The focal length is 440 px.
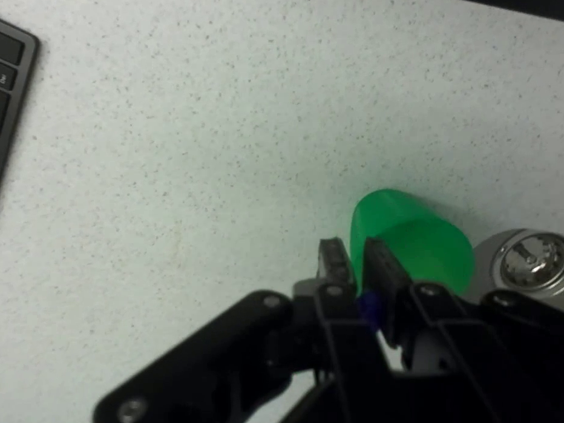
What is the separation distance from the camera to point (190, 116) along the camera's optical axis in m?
0.320

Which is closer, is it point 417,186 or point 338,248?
point 338,248

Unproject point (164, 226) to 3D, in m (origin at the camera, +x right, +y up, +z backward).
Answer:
(-0.095, -0.012, -0.357)

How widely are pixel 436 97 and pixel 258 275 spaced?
19.7cm

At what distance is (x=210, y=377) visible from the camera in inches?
3.64

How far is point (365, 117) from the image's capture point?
325mm

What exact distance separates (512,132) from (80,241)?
0.348 m

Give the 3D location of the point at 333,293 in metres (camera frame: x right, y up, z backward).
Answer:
(0.015, -0.023, -0.126)

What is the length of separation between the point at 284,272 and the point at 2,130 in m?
0.238

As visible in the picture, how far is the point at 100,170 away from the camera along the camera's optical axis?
0.335 meters

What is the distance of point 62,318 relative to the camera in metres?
0.394

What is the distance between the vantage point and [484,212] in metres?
0.362

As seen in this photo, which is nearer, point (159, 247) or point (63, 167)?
point (63, 167)

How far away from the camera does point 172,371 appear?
0.307 feet

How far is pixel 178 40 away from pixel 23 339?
0.306m

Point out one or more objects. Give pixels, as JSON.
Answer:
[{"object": "blue cap", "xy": [371, 308]}]

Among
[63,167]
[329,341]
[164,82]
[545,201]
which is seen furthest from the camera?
[545,201]

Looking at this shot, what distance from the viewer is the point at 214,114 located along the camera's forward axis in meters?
0.320
